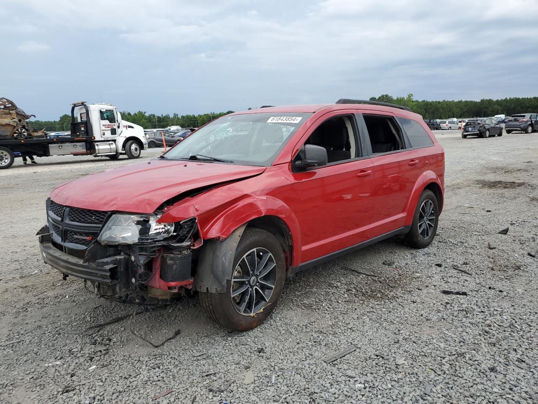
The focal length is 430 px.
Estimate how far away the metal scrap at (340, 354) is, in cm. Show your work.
Edges: (324, 361), (357, 346)
Actual span ~ 26.1 cm
Span in pixels = sqrt((357 - 324)**2 + (361 - 346)**2) = 36 px
Distance = focal length * actual span / span in pixels = 430 * 26.1 / 36 = 311.8 cm
